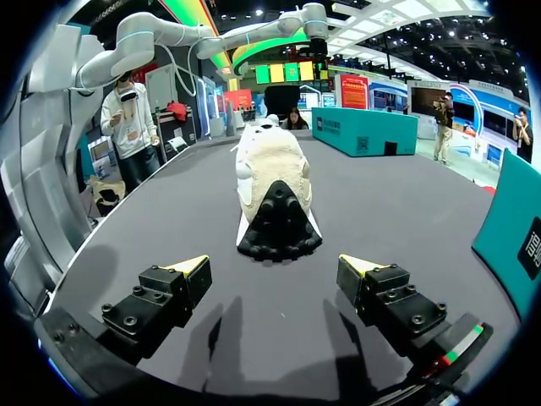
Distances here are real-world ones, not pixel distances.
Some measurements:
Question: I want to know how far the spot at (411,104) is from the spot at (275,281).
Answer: 7.02 m

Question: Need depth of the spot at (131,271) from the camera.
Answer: 0.15 m

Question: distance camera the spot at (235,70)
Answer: 4.99 m

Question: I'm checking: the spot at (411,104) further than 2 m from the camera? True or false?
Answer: True

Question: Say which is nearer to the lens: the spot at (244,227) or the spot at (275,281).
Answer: The spot at (275,281)

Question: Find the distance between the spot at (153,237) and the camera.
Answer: 0.21 m

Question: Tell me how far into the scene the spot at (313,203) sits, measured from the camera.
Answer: 0.27 m

